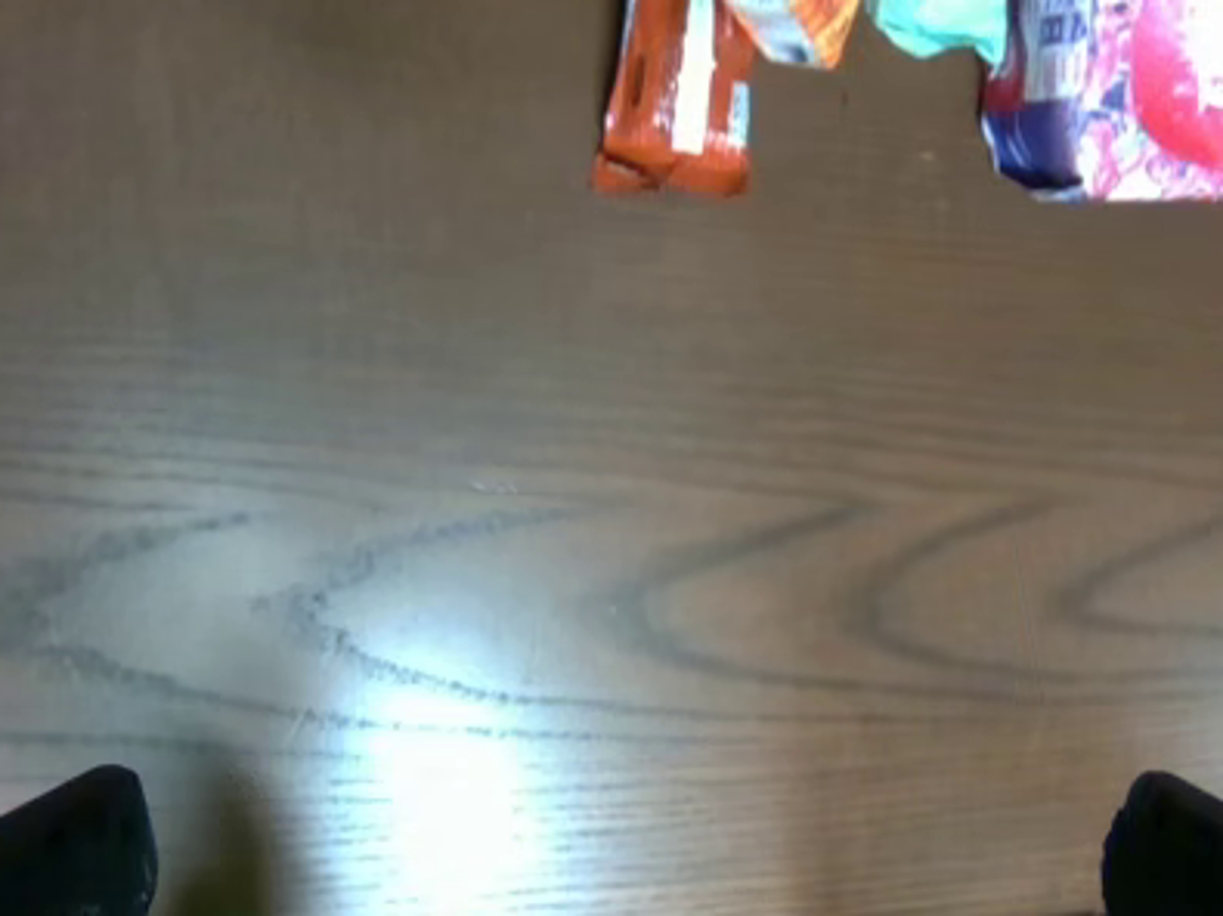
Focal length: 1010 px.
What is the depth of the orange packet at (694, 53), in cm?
31.0
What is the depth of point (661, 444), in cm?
36.0
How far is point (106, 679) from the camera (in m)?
0.333
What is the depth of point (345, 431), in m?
0.333
